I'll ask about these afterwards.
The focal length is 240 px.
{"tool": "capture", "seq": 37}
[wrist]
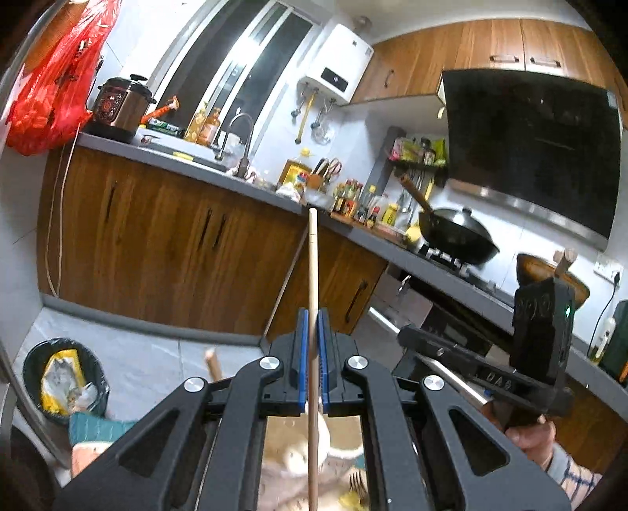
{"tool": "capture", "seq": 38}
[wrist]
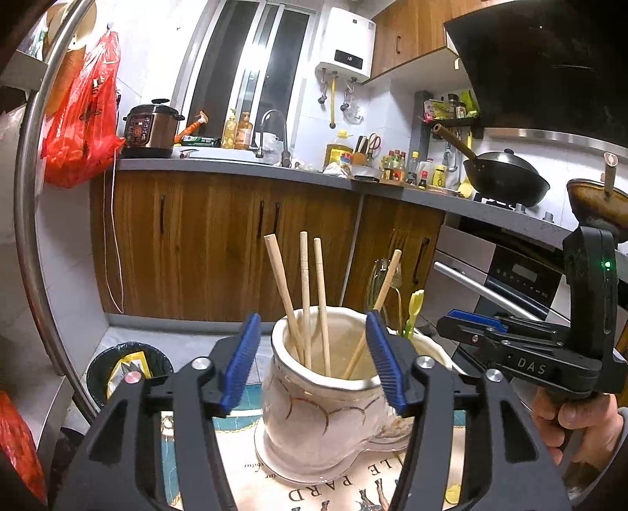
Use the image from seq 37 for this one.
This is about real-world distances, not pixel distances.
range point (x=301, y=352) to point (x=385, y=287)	64.5 cm
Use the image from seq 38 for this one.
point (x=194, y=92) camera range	120.9 cm
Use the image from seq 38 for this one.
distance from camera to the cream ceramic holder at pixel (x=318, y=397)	11.7 cm
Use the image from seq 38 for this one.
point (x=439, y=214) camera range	63.6 cm
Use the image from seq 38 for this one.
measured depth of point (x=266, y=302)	109.2 cm
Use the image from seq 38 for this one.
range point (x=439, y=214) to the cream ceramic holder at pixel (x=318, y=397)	67.2 cm
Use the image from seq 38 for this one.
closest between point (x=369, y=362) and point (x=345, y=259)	Point (x=369, y=362)
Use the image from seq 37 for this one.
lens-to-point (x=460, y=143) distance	90.8 cm
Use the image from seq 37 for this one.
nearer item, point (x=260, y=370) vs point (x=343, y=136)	Point (x=260, y=370)
